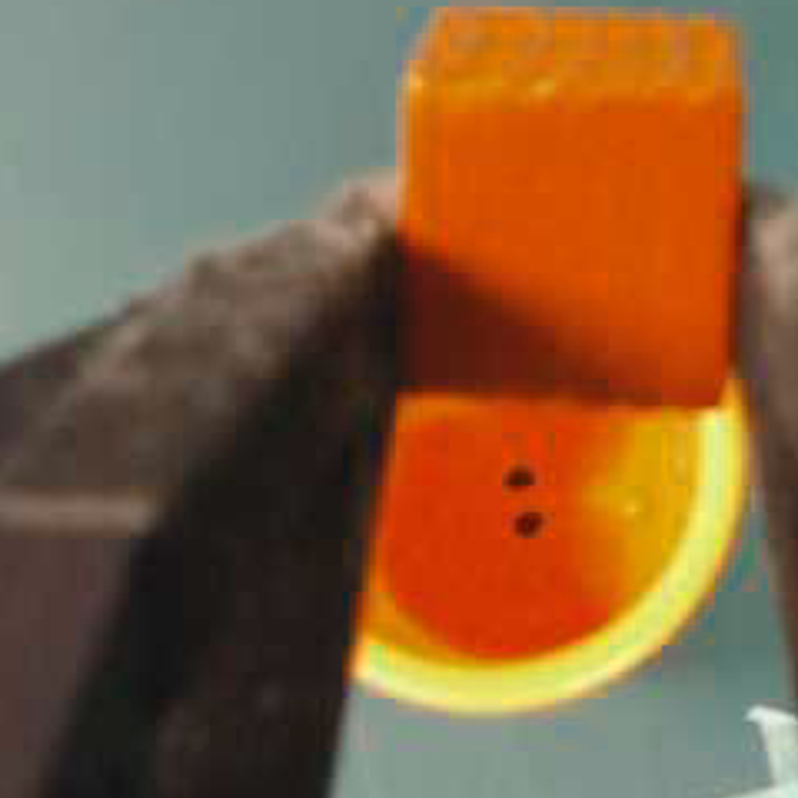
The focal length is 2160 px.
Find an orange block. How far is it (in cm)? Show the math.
Position in the image: (566, 201)
Edges: (559, 396), (578, 14)
Size in pixels = sqrt((578 - 559)^2 + (396 - 14)^2) = 382 px
Physical size ≈ 2.6 cm
Distance from the camera = focal length * physical size / size in pixels = 2160 * 2.6 / 382 = 14.7 cm
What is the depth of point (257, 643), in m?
0.120
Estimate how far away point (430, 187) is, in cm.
13.8
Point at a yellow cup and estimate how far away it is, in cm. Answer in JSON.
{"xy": [540, 563], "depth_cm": 25.5}
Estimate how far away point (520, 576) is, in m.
0.255
